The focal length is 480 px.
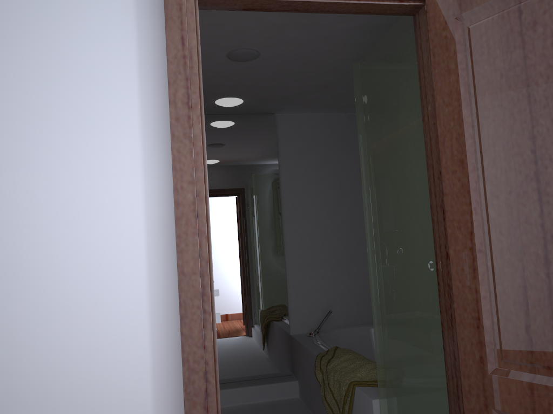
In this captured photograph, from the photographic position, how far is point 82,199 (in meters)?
1.24

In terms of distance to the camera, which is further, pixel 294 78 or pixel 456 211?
pixel 294 78

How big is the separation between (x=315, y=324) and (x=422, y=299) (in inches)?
89.5

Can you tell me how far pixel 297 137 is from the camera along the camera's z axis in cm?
413

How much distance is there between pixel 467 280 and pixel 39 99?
4.06 feet

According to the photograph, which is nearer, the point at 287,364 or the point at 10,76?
the point at 10,76

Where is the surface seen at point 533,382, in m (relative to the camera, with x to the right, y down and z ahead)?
(0.63, 0.43, 1.17)

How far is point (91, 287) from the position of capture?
1225 millimetres

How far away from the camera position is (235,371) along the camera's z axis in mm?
3836

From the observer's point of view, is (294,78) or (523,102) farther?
(294,78)

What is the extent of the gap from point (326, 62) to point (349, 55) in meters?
0.15

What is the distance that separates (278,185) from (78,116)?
283 cm

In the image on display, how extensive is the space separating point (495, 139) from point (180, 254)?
870 millimetres

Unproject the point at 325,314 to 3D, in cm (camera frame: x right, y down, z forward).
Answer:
(42, 90, 404)

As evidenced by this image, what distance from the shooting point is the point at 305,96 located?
3669 mm

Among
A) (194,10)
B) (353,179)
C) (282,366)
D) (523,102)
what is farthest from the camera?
(353,179)

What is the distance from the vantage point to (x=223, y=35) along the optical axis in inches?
99.6

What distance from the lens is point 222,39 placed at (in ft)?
8.43

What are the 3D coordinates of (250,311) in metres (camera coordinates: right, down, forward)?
(-0.21, 0.85, 3.90)

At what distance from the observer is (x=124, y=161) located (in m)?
1.27

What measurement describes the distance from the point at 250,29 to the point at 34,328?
72.4 inches

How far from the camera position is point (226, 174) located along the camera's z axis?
396 centimetres

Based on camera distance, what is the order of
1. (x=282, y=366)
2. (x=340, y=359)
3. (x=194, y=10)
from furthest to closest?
(x=282, y=366), (x=340, y=359), (x=194, y=10)
